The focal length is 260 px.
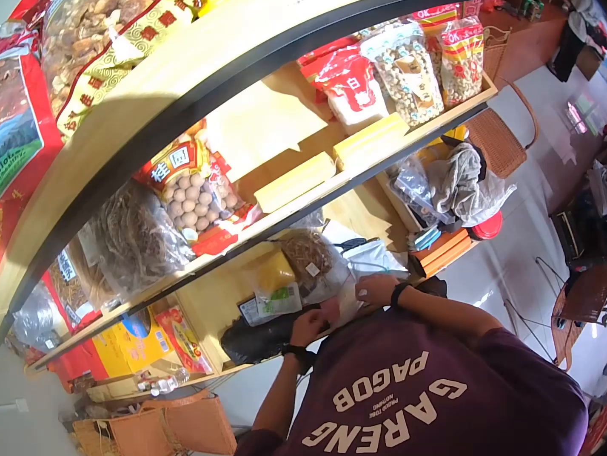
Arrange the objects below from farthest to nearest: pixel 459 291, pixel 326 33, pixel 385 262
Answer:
pixel 459 291 → pixel 385 262 → pixel 326 33

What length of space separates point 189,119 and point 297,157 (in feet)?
1.171

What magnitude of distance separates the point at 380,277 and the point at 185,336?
0.744 m

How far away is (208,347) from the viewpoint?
911 mm

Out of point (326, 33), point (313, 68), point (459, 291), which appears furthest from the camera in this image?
point (459, 291)

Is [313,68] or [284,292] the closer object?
[313,68]

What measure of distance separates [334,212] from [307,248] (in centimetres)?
16.0

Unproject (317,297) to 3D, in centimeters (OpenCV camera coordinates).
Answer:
(5.2, 24.2, 90.0)

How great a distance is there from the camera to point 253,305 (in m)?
0.925

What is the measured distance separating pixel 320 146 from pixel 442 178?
37.3cm

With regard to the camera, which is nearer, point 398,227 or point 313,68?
point 313,68

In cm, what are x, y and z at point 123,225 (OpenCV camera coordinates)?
(-37.1, -0.6, 44.7)

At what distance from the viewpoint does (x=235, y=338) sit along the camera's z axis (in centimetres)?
88.8

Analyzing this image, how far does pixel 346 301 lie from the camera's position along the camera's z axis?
74.4 centimetres

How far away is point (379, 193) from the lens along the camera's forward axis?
2.877 feet

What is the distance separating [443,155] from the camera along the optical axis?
648 mm

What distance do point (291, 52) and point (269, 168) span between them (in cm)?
37.3

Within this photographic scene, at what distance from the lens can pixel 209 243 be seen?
486 mm

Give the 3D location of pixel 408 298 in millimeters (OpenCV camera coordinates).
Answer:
(241, 155, 545)

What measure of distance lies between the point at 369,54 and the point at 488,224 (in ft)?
2.009

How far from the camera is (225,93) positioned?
191mm

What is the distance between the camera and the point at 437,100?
1.455 ft
